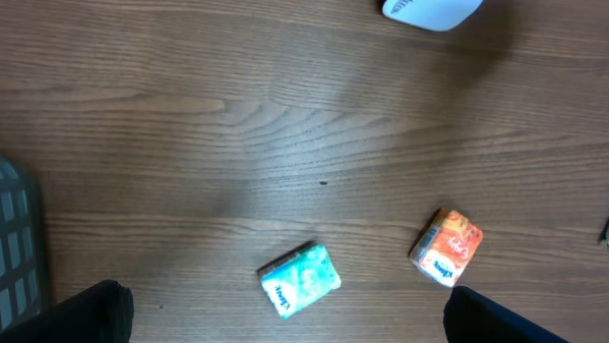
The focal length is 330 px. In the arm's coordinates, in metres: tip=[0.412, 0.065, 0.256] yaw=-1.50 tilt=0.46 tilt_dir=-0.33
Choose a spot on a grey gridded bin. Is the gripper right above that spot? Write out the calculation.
Grey gridded bin: at (2, 263)
Going straight down, the gripper lands at: (238, 206)
Gap right in the image ≈ -0.172 m
Gap up in the image ≈ -0.030 m
Image right, in the arm's axes = (cos(yaw), sin(yaw)) = (cos(-1.50), sin(-1.50)) = (0.071, -0.997)
Image up, in the arm's axes = (-sin(yaw), cos(yaw)) = (0.997, 0.071)
Move = gap right * image right + gap up * image up = -0.172 * (0.071, -0.997) + (-0.030) * (0.997, 0.071) = (-0.042, 0.169) m
Goal = tip + move = (0.412, 0.065) + (-0.042, 0.169) = (0.370, 0.234) m
Length of the move = sqrt((-0.042)^2 + 0.169^2) = 0.174 m
Lined up (within 0.02 m)? 0.174 >= 0.02, so no
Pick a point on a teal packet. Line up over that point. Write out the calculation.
Teal packet: at (300, 278)
Going straight down, the gripper lands at: (238, 206)
Gap right in the image ≈ 0.062 m
Gap up in the image ≈ -0.073 m
Image right, in the arm's axes = (cos(yaw), sin(yaw)) = (cos(-1.50), sin(-1.50)) = (0.071, -0.997)
Image up, in the arm's axes = (-sin(yaw), cos(yaw)) = (0.997, 0.071)
Move = gap right * image right + gap up * image up = 0.062 * (0.071, -0.997) + (-0.073) * (0.997, 0.071) = (-0.068, -0.067) m
Goal = tip + move = (0.412, 0.065) + (-0.068, -0.067) = (0.344, -0.002) m
Length of the move = sqrt((-0.068)^2 + (-0.067)^2) = 0.095 m
Lined up to begin with (within 0.02 m)? 0.095 >= 0.02, so no
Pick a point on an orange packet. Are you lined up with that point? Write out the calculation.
Orange packet: at (444, 248)
Going straight down, the gripper lands at: (238, 206)
Gap right in the image ≈ 0.226 m
Gap up in the image ≈ -0.046 m
Image right, in the arm's axes = (cos(yaw), sin(yaw)) = (cos(-1.50), sin(-1.50)) = (0.071, -0.997)
Image up, in the arm's axes = (-sin(yaw), cos(yaw)) = (0.997, 0.071)
Move = gap right * image right + gap up * image up = 0.226 * (0.071, -0.997) + (-0.046) * (0.997, 0.071) = (-0.030, -0.229) m
Goal = tip + move = (0.412, 0.065) + (-0.030, -0.229) = (0.382, -0.164) m
Length of the move = sqrt((-0.030)^2 + (-0.229)^2) = 0.231 m
Lined up (within 0.02 m)? 0.231 >= 0.02, so no
